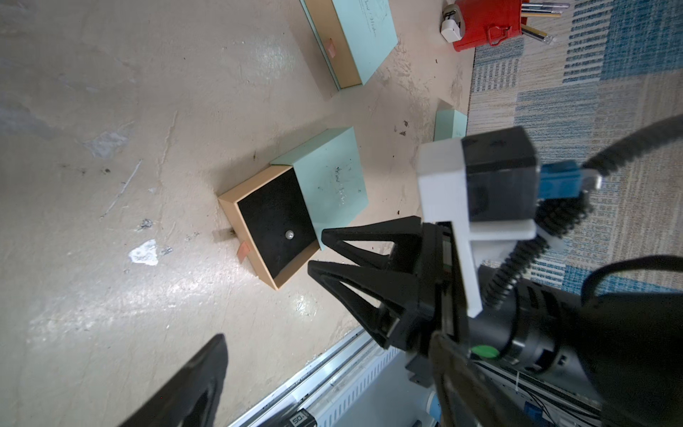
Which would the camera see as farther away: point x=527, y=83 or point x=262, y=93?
point x=527, y=83
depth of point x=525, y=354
14.6cm
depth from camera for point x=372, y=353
40.9cm
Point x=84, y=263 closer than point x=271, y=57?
yes
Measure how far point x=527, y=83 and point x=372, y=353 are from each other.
67.7cm
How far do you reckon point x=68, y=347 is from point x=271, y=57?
23.4cm
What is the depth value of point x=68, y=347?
14.1cm
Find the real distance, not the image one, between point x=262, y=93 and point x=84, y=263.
16.3cm
